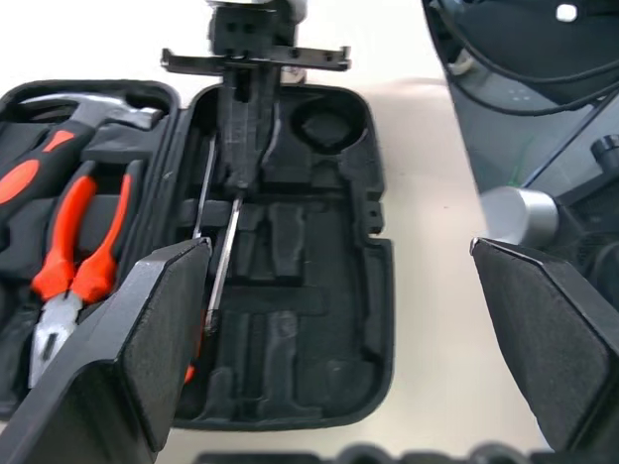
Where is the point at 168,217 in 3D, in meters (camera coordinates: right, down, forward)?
(-0.087, -0.009, 0.240)

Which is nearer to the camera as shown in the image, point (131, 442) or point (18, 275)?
point (131, 442)

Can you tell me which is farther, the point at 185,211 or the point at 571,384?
the point at 185,211

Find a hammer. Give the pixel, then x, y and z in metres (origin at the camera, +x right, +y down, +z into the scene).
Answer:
[78, 110], at (-0.175, -0.092, 0.294)

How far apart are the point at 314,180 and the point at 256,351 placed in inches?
4.91

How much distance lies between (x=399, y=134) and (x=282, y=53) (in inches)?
5.16

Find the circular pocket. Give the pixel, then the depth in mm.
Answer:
(329,126), 303 mm

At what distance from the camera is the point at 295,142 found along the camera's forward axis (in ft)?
0.924

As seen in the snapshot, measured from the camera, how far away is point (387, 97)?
345 millimetres

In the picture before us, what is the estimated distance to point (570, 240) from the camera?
38.5cm

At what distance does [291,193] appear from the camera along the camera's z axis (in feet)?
0.906

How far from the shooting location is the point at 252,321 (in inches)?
8.63

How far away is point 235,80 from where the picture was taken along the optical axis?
234 mm

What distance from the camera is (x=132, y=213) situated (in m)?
0.243

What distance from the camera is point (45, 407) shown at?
54mm

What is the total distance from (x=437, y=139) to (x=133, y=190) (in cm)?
23.4

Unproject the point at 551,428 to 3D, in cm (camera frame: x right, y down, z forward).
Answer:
(4.4, 3.6, 7.0)

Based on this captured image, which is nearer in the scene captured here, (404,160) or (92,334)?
(92,334)

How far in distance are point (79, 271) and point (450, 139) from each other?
0.283m
